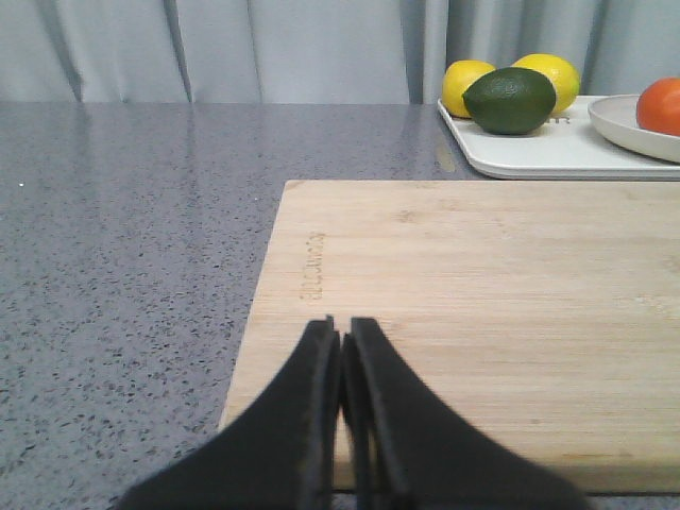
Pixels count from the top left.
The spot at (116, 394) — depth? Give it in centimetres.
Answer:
20.7
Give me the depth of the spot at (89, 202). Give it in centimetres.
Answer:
37.9
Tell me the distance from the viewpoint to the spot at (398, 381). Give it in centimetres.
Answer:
8.9
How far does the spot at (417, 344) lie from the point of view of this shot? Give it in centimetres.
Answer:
21.0
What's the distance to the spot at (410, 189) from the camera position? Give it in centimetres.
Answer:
36.0
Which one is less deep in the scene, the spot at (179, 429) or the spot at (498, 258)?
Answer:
spot at (179, 429)
